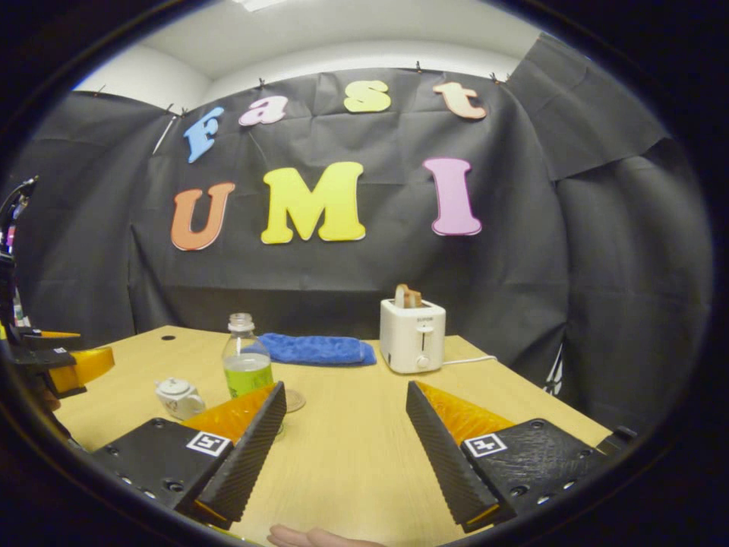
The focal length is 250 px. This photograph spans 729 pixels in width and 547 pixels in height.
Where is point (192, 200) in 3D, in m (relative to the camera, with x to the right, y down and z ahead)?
(-0.751, -0.377, 0.832)

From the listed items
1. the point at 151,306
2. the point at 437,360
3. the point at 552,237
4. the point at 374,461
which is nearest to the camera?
the point at 374,461

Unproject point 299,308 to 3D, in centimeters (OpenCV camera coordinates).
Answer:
(-21.1, 12.8, 76.6)

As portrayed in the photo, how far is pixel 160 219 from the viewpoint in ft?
2.75

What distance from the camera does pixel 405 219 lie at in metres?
0.74

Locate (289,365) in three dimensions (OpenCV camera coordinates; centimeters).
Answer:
(-18.8, 26.4, 55.8)

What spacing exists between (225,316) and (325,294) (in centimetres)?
40.8

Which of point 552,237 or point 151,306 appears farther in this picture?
point 151,306

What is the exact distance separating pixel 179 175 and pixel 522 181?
148.6cm

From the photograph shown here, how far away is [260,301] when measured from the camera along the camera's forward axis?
30.56 inches

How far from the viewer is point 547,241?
0.65 meters

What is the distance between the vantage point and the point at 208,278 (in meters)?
0.80

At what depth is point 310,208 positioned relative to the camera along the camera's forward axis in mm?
780

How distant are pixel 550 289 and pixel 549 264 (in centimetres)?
9.8

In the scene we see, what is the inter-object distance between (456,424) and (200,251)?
1.02m

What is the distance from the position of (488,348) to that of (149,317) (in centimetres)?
148.5

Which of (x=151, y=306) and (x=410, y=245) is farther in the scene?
(x=151, y=306)

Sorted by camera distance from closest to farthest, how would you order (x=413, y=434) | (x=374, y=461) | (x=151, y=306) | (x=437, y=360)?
(x=374, y=461), (x=413, y=434), (x=437, y=360), (x=151, y=306)

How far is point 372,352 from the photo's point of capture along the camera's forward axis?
2.010 ft

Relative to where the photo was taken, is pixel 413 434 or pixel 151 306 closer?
pixel 413 434

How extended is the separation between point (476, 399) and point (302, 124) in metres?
1.15

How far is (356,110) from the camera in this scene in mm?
787

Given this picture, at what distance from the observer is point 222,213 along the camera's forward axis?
81.2 cm
